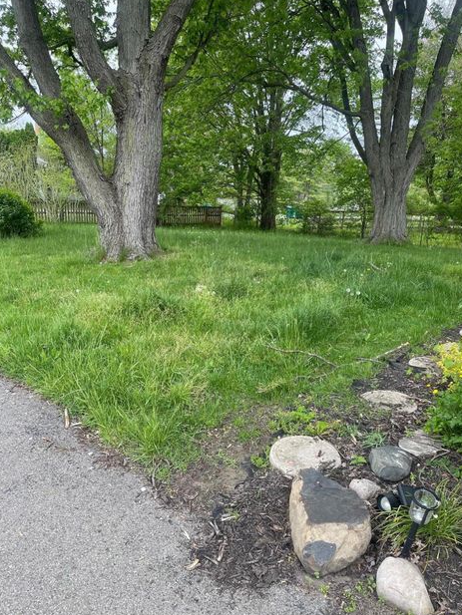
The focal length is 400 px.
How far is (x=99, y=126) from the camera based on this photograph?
14881 mm

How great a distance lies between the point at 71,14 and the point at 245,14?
3992 mm

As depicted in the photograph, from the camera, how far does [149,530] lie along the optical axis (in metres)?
1.61

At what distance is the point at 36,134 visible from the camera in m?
20.3

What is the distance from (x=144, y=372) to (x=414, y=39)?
8951mm

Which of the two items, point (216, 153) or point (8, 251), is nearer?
point (8, 251)

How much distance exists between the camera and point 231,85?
8886 mm

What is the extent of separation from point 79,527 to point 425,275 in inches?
193

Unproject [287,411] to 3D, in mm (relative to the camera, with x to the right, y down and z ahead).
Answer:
(336, 612, 2382)

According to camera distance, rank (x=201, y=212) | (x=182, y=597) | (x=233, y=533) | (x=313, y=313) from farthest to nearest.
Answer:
(x=201, y=212) > (x=313, y=313) > (x=233, y=533) > (x=182, y=597)

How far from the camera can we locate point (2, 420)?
237 centimetres

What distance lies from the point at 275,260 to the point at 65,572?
525cm

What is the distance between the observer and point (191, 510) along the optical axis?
1.71m

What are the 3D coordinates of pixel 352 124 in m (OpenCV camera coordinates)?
(3.08, -4.65, 10.23)

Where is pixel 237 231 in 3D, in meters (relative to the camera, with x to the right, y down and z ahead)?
(0.24, -2.55, 13.63)

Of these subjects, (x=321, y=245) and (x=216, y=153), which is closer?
(x=321, y=245)

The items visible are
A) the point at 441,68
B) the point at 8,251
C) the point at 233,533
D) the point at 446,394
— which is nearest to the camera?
the point at 233,533

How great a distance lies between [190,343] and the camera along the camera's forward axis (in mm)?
3053

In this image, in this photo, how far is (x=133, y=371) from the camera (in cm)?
264

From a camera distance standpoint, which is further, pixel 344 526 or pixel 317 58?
pixel 317 58

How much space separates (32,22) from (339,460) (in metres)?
6.92

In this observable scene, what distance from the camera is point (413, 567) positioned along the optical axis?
1359mm

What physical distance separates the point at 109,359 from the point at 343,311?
7.21 feet
